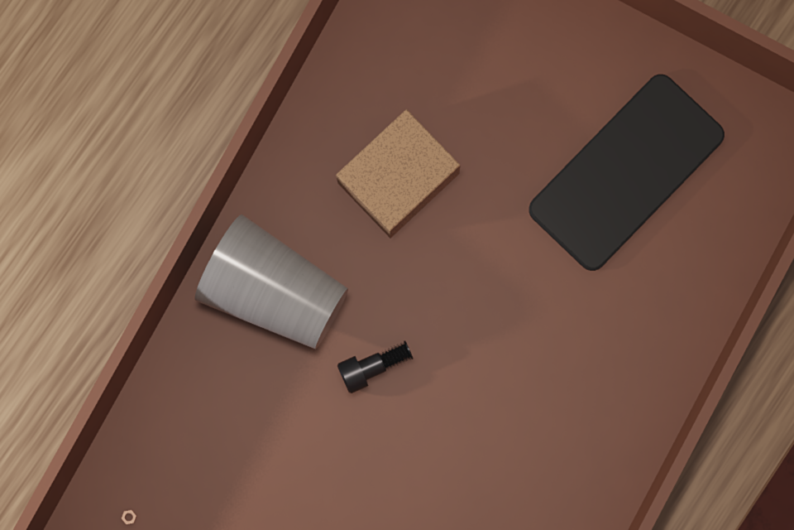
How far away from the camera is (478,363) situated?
62.35 inches

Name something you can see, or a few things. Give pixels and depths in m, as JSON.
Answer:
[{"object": "box", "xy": [398, 173], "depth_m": 1.561}, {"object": "bolt", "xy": [370, 366], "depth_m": 1.564}]

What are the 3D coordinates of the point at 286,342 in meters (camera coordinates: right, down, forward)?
(-0.083, 0.058, 1.587)

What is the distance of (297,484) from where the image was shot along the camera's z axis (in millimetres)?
1573

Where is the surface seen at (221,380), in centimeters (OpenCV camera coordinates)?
(-13.2, 8.7, 158.3)

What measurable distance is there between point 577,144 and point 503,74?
3.10 inches

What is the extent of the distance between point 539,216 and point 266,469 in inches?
11.03

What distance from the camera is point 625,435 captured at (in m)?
1.576

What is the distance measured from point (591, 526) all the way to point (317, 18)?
43.0 centimetres

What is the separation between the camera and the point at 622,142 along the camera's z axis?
5.235ft

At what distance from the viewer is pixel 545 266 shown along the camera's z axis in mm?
1593

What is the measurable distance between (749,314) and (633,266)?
0.108 meters

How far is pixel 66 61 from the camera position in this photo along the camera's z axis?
1.618m

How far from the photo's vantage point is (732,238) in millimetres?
1594

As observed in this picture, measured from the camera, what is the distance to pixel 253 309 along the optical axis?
153.2cm
